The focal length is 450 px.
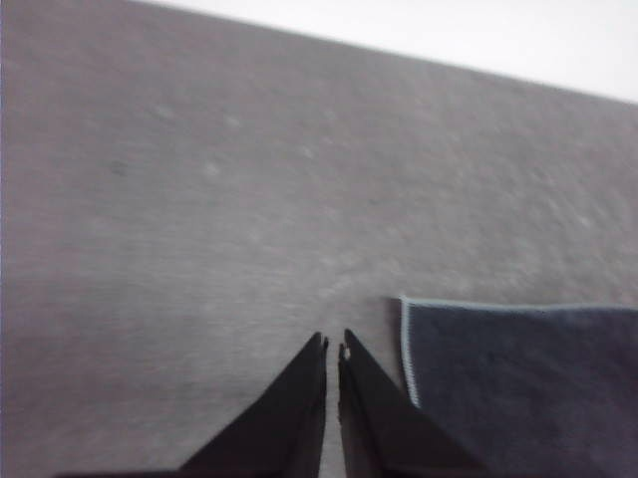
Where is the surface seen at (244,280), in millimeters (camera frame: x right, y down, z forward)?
(-71, 34, 367)

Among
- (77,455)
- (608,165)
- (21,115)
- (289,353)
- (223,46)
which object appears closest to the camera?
(77,455)

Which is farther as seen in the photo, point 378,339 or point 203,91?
point 203,91

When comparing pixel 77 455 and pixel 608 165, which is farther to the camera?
pixel 608 165

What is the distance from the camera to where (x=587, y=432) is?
374 millimetres

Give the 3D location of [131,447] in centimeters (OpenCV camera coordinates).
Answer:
(-12.2, 12.8, 27.7)

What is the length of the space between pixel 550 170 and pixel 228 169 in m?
0.414

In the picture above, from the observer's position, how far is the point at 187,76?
49.2cm

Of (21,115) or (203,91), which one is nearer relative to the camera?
(21,115)

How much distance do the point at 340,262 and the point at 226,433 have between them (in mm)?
330

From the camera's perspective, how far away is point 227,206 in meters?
0.405

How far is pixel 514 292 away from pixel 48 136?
0.450 metres

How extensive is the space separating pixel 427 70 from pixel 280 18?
0.711ft

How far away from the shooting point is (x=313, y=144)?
1.596ft

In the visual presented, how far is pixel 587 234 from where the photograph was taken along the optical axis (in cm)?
53.4

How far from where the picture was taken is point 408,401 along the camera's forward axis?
3.48 inches

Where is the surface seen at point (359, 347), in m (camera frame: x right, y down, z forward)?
(0.007, 0.027, 0.113)

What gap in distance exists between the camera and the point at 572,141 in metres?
0.649

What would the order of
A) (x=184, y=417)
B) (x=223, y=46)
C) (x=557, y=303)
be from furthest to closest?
(x=223, y=46) > (x=557, y=303) > (x=184, y=417)

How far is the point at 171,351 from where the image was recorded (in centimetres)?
31.8

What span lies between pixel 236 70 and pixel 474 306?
0.367m

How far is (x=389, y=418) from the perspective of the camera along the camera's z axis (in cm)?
8.2

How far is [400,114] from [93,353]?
428mm
